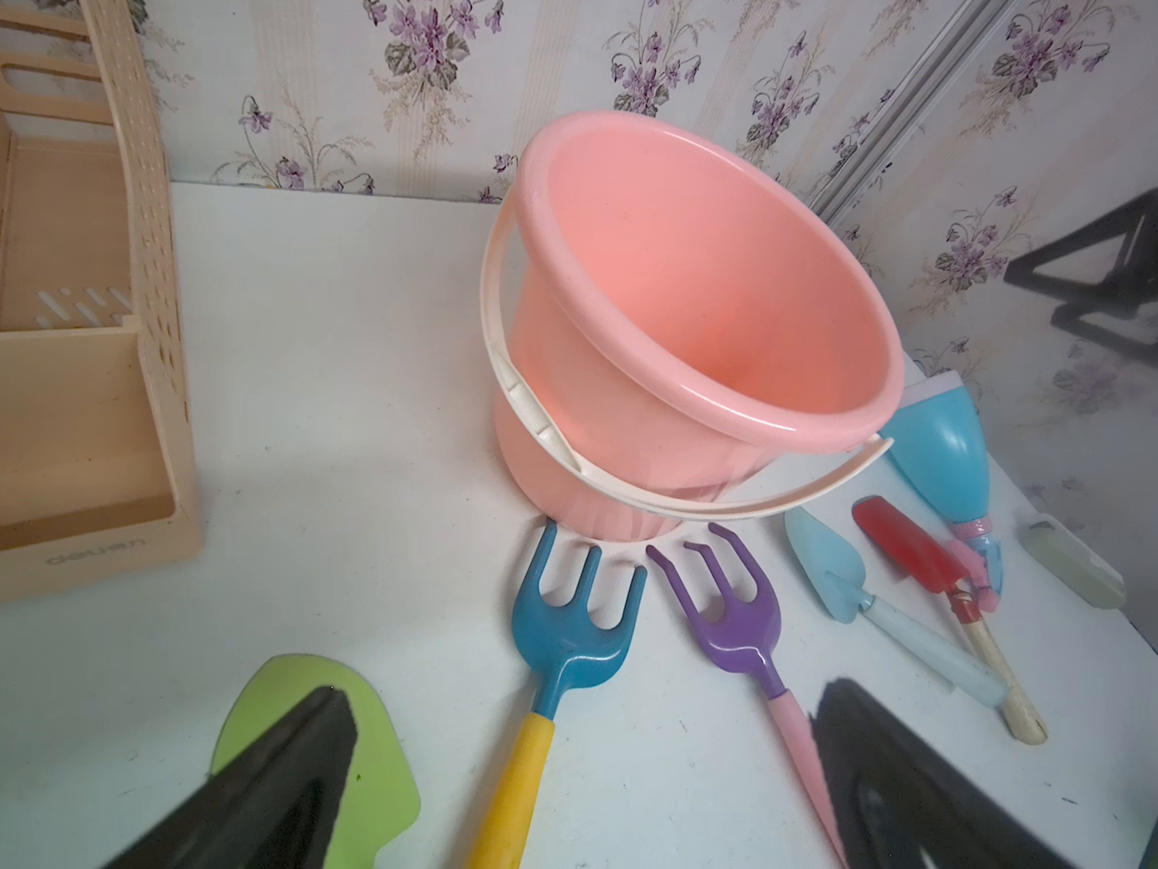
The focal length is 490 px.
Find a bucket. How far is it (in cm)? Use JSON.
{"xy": [758, 327], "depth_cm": 33.9}
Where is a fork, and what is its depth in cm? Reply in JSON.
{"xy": [738, 641], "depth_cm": 32.0}
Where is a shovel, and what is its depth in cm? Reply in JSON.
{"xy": [835, 568], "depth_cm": 40.0}
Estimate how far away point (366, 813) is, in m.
0.212
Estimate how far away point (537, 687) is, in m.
0.276
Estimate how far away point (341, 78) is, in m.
0.394
